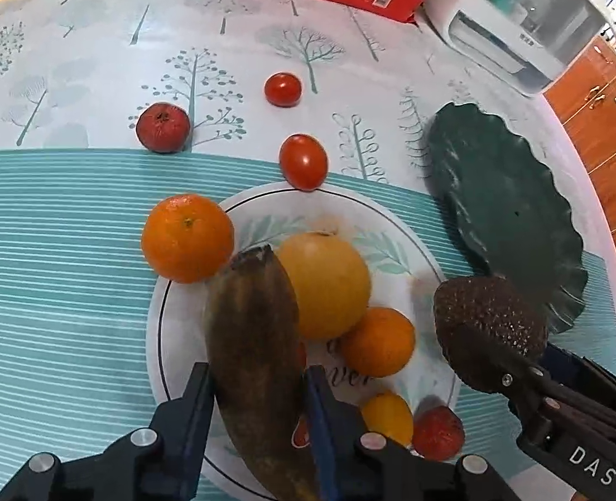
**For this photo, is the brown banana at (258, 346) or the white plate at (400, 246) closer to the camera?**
the brown banana

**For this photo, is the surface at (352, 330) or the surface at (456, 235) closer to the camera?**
the surface at (352, 330)

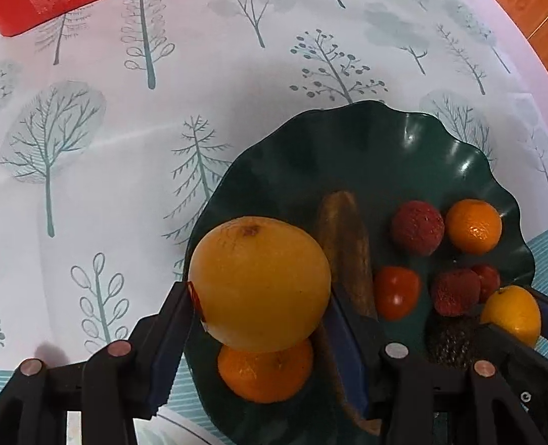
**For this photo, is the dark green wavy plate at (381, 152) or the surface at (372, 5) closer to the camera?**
the dark green wavy plate at (381, 152)

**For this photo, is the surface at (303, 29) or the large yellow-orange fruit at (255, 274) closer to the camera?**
the large yellow-orange fruit at (255, 274)

